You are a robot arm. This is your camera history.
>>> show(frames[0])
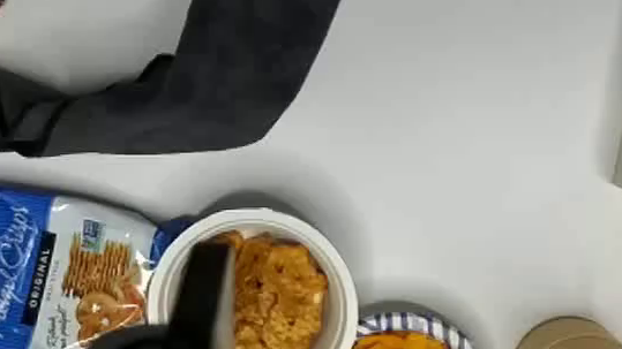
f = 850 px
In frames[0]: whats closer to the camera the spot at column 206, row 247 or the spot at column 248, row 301 Comparing the spot at column 206, row 247 and the spot at column 248, row 301, the smaller distance from the camera belongs to the spot at column 206, row 247.
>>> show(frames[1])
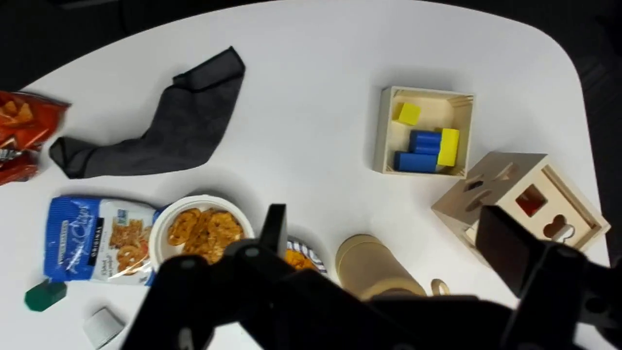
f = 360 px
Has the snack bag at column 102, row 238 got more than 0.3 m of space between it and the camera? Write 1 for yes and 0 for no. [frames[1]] 1
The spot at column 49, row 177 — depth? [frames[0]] From where the picture was taken, the spot at column 49, row 177 is about 0.681 m away.
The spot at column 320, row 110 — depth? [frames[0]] The depth of the spot at column 320, row 110 is 0.666 m.
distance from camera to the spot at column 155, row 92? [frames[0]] The camera sees the spot at column 155, row 92 at a depth of 0.604 m.
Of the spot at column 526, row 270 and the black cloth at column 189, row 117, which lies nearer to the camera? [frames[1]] Between the spot at column 526, row 270 and the black cloth at column 189, row 117, the one more in the foreground is the spot at column 526, row 270.
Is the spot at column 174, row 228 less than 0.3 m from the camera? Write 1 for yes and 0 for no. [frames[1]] 0
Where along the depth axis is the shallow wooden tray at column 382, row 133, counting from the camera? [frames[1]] Seen from the camera, the shallow wooden tray at column 382, row 133 lies at a depth of 0.568 m.
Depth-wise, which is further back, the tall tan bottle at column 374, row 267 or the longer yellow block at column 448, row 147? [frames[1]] For the tall tan bottle at column 374, row 267 versus the longer yellow block at column 448, row 147, the deeper object is the longer yellow block.
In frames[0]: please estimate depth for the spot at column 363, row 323 The spot at column 363, row 323 has a depth from the camera of 0.677 m.
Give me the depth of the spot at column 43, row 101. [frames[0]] Measured from the camera, the spot at column 43, row 101 is 0.615 m away.
